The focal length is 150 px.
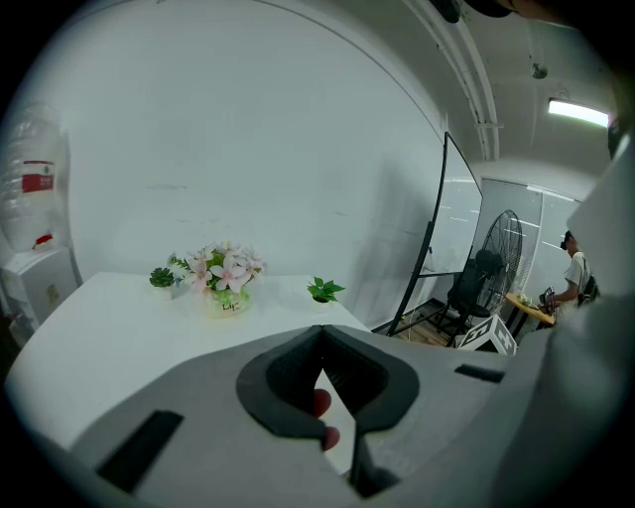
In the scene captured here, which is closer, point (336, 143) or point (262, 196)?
point (262, 196)

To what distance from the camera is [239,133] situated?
42.6 cm

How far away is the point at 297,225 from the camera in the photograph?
0.65 m

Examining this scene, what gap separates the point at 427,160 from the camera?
41.95 inches

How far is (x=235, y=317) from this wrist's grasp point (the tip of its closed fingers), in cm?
33.5

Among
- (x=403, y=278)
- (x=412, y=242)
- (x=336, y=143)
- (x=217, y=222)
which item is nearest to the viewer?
(x=217, y=222)

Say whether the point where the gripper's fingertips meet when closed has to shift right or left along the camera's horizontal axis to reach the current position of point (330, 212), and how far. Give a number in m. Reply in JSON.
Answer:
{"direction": "right", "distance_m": 0.051}

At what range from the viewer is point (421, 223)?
125.2 centimetres

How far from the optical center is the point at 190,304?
327 mm

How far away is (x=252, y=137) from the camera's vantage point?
45.4 cm

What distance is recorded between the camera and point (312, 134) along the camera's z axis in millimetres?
558

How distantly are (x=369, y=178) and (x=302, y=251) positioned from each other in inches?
22.47

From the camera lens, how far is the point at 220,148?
0.41 meters

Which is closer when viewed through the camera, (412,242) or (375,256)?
(375,256)

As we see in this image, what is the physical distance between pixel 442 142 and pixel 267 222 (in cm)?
204.1

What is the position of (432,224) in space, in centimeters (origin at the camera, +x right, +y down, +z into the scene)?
(63.6, -15.8, 71.9)

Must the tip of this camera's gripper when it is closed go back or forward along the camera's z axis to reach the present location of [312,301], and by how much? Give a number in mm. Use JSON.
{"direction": "forward", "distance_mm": 317}

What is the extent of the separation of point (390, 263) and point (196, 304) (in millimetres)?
1227

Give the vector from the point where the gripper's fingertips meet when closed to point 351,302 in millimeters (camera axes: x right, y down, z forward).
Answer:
(227, 300, 918)

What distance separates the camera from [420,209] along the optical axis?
117.9 cm

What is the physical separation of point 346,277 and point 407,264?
2.588ft

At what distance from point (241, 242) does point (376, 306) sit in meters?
1.19

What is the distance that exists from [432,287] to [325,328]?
2904 mm

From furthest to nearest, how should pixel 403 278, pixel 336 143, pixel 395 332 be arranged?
1. pixel 403 278
2. pixel 395 332
3. pixel 336 143

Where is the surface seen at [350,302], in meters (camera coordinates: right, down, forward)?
(0.227, 0.352, 1.024)

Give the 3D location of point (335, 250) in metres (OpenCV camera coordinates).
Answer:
(0.092, -0.013, 0.808)

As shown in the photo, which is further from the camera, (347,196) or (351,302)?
(351,302)
